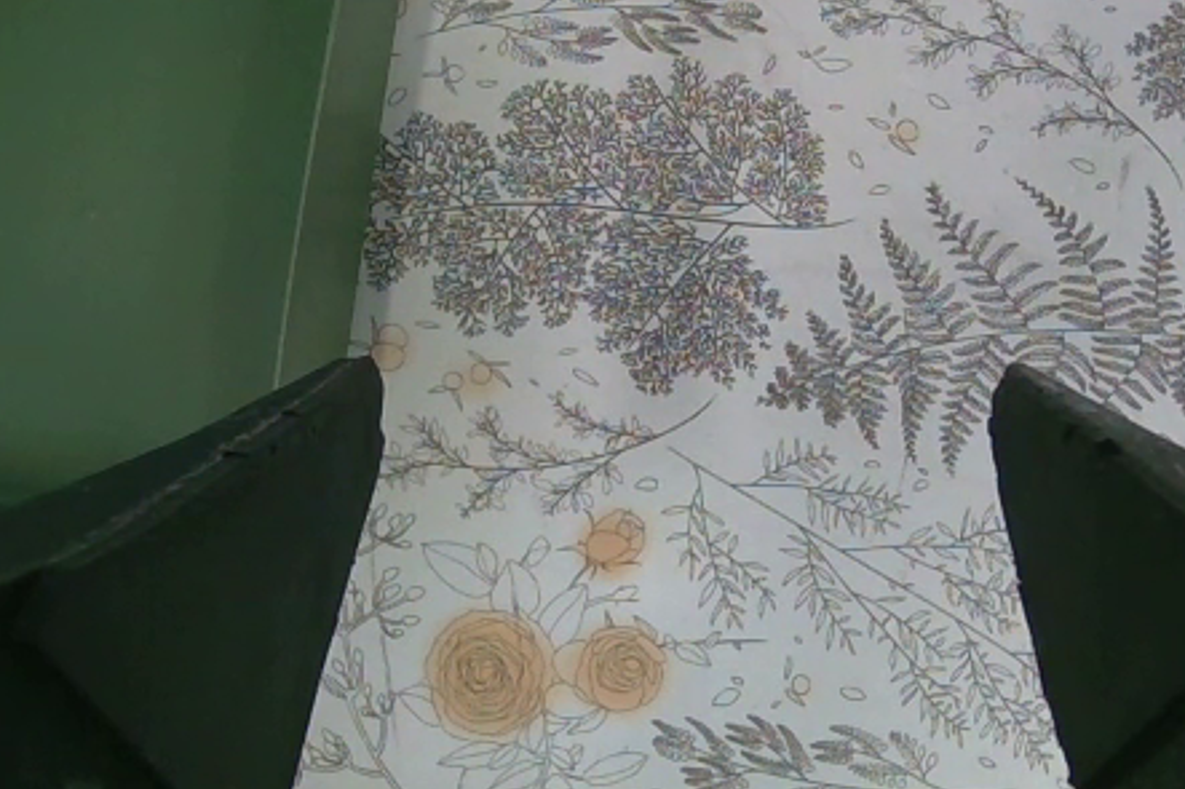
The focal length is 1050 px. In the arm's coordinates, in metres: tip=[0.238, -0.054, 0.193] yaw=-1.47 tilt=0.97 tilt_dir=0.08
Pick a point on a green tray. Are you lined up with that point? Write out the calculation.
Green tray: at (111, 52)
Spot straight below the gripper: (672, 367)
Error right in the image ≈ -0.182 m
Error up in the image ≈ 0.100 m
Image right, in the arm's axes = (cos(yaw), sin(yaw)) = (cos(-1.47), sin(-1.47)) = (0.101, -0.995)
Image up, in the arm's axes = (-sin(yaw), cos(yaw)) = (0.995, 0.101)
Move = error right · image right + error up · image up = -0.182 · (0.101, -0.995) + 0.100 · (0.995, 0.101) = (0.081, 0.191) m
New position = tip + move = (0.238, -0.054) + (0.081, 0.191) = (0.319, 0.137) m
Length of the move = √(0.081² + 0.191²) = 0.207 m
Lined up (within 0.02 m)? 0.207 ≥ 0.02, so no
